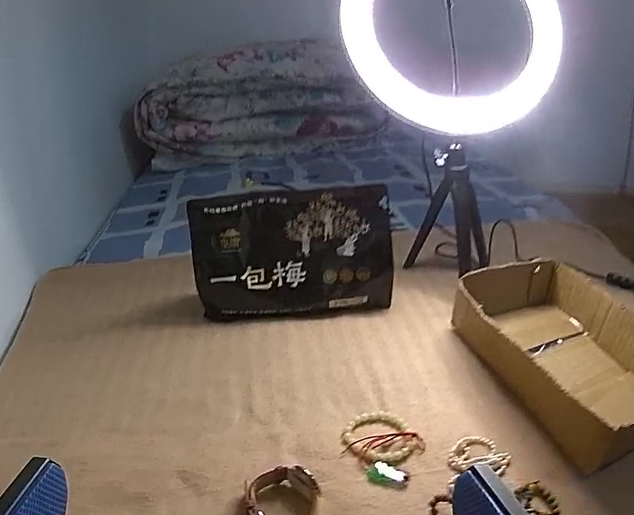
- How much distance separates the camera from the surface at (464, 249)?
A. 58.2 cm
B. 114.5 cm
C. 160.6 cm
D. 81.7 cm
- A.
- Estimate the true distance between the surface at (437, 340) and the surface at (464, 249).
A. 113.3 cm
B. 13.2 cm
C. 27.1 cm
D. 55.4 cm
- B.
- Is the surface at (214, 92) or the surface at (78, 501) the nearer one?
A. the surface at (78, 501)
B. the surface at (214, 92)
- A.
